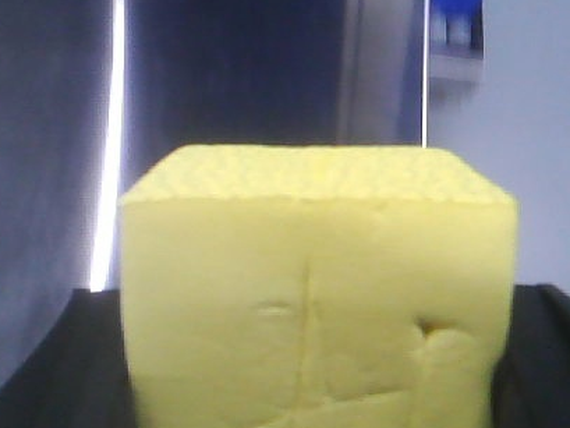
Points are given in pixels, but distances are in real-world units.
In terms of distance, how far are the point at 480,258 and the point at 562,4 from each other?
1289 millimetres

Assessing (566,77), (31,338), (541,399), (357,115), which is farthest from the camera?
(566,77)

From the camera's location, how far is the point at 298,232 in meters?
0.091

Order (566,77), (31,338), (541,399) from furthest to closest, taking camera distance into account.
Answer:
(566,77)
(31,338)
(541,399)

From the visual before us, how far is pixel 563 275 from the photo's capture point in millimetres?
1111

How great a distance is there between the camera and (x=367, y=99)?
0.965 ft

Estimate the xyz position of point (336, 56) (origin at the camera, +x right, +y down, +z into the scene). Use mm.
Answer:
(23, -70, 301)

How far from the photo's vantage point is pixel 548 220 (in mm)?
1124

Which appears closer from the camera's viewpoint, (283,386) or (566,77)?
(283,386)

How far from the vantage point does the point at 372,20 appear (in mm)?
306

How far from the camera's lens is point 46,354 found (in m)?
0.098

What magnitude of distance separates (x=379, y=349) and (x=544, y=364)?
0.071 ft

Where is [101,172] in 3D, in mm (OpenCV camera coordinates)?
(-76, -17, 288)

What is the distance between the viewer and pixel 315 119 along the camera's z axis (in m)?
0.293

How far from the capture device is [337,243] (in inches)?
3.60

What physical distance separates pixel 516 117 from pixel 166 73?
0.981 m

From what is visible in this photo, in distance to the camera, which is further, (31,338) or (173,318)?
(31,338)

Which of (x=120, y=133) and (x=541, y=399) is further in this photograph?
(x=120, y=133)

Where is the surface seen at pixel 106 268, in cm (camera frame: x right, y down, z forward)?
(-6.9, 2.1, 27.6)

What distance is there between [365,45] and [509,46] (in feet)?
3.258

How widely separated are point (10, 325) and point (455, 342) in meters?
0.213

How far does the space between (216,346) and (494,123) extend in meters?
1.142

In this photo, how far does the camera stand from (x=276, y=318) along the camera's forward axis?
9.3cm
